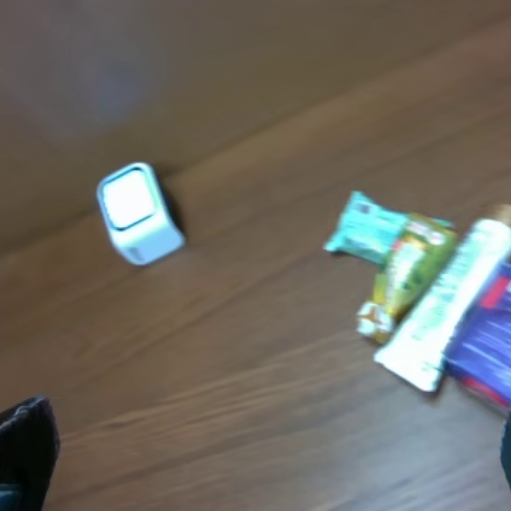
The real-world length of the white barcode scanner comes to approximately 141 mm.
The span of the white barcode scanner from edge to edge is 96 mm.
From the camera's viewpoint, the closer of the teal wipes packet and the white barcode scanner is the teal wipes packet.
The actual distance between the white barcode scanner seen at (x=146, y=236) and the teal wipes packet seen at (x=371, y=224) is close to 316 mm.
